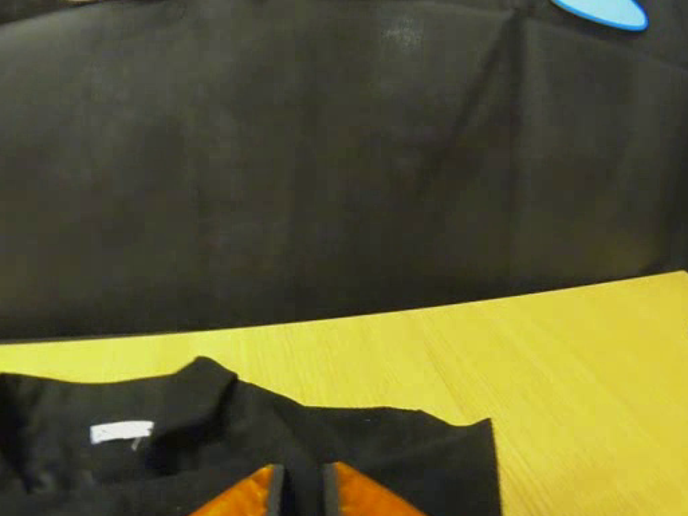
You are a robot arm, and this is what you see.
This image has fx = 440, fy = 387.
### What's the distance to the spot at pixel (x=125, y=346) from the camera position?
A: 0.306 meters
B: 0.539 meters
A

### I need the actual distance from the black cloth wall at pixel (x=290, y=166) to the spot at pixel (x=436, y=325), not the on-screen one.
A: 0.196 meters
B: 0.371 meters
A

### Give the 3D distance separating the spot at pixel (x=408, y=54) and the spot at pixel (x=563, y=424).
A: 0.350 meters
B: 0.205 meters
A

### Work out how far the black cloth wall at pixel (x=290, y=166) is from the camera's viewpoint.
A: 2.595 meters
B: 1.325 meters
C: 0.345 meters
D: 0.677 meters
C

